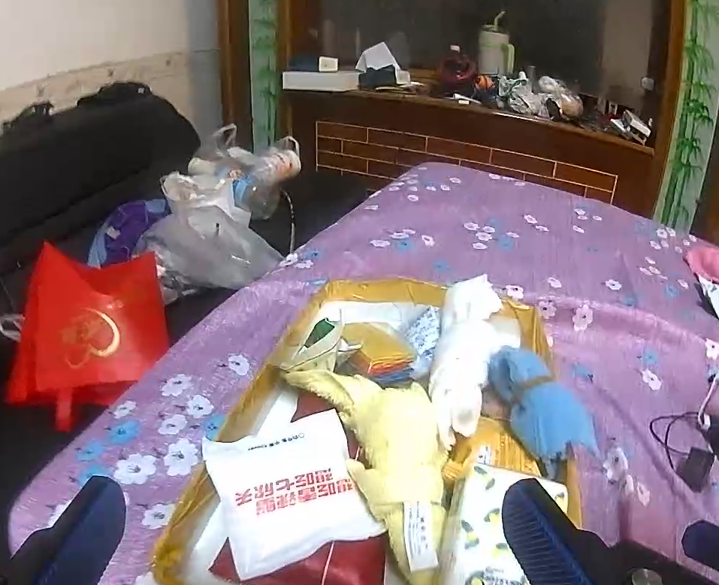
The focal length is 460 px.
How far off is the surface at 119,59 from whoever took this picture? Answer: 130 centimeters from the camera.
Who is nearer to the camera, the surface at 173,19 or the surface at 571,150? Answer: The surface at 571,150, it seems.
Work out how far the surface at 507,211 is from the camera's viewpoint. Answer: 70 centimeters, roughly.
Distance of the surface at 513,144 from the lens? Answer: Looks like 128 centimeters.
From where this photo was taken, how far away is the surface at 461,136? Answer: I'd say 132 centimeters.
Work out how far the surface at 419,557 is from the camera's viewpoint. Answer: Around 18 centimeters.
